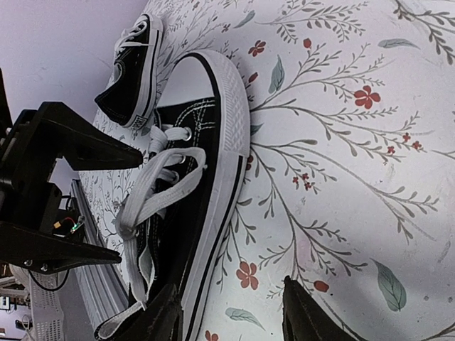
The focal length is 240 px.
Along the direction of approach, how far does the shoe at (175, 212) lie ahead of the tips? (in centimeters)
6.9 centimeters
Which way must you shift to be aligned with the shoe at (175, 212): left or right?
left
